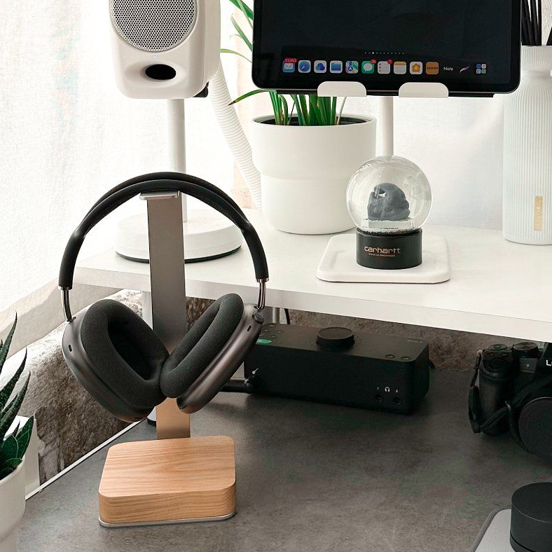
<question>what is distance of the airpods max headphones near (133, 342) to the camera
In cm, please.</question>
<answer>106.3</answer>
<question>What is the depth value of the aluminum headphone stand near (174, 452)? In cm, please.</question>
<answer>107.0</answer>
<question>I want to know how far the spot at (429, 516) is from the airpods max headphones near (133, 342). In cm, please.</question>
<answer>27.8</answer>
<question>Please report the distance between the lens and the tablet on stand near (387, 13). In cm, please.</question>
<answer>109.6</answer>
<question>Estimate the distance from the camera to the spot at (50, 29). In cm, please.</question>
<answer>117.2</answer>
<question>what is distance of the headphone headband near (164, 187) to the camera
In cm, please.</question>
<answer>105.4</answer>
<question>what is distance of the spot at (543, 97) to the camera
In cm, please.</question>
<answer>115.4</answer>
